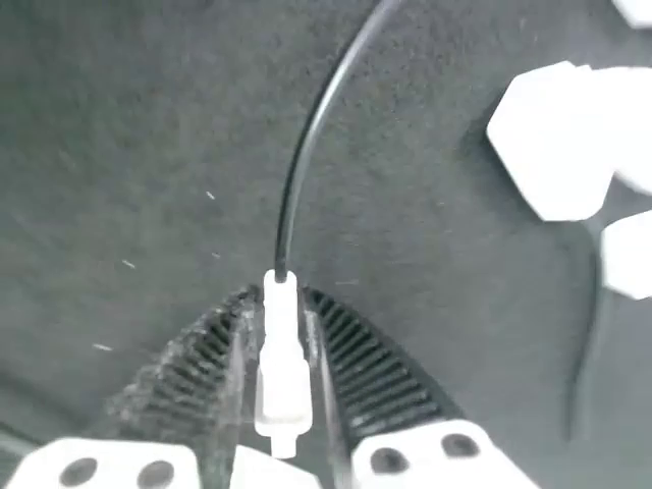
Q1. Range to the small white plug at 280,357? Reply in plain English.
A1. Approximately 12.0 centimeters.

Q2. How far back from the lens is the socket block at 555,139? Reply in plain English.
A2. Close to 15.0 centimeters.

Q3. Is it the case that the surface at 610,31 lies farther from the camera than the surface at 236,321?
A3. Yes

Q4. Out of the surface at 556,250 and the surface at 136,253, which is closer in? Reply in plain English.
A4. The surface at 136,253 is nearer.

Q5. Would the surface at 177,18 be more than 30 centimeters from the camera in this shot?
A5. No

